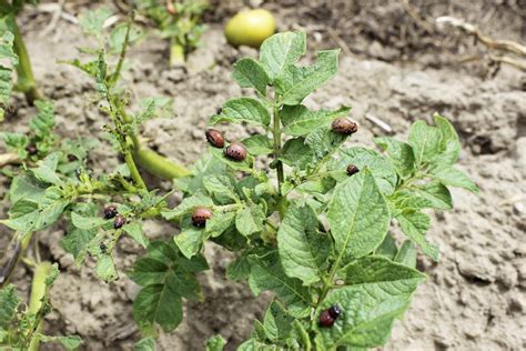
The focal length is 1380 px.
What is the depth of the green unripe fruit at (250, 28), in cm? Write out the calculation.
Endpoints: (224, 28), (276, 28)
Actual size: about 3.6 cm
Size in the image = 276 - 224 = 52 px
Distance from the camera = focal length * actual size / size in the image = 1380 * 3.6 / 52 = 95.5 cm
